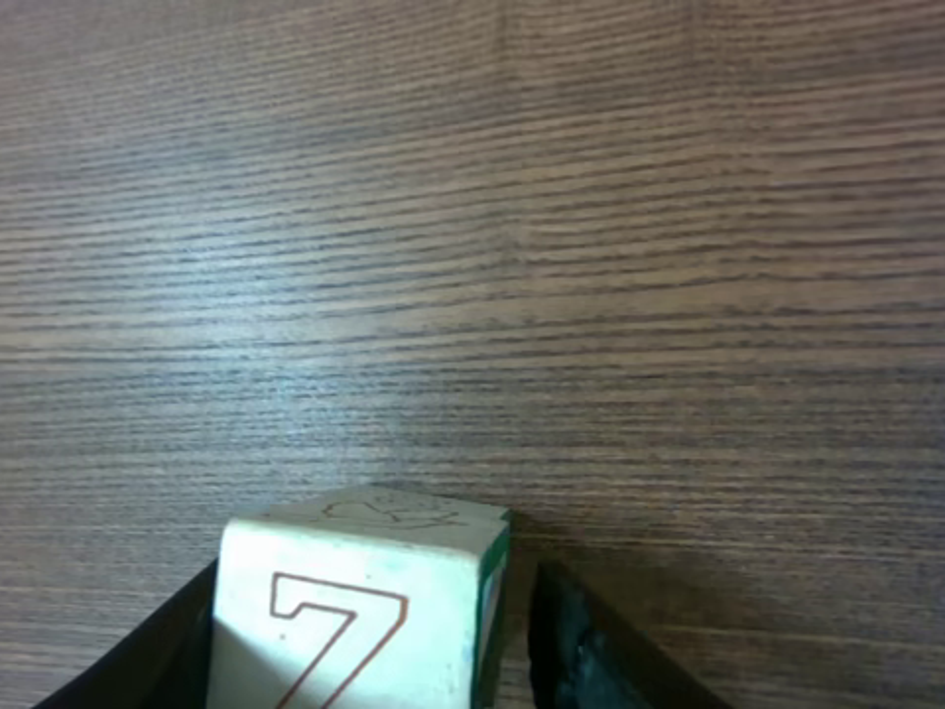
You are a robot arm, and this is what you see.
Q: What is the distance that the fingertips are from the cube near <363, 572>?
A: 2.5 cm in a straight line.
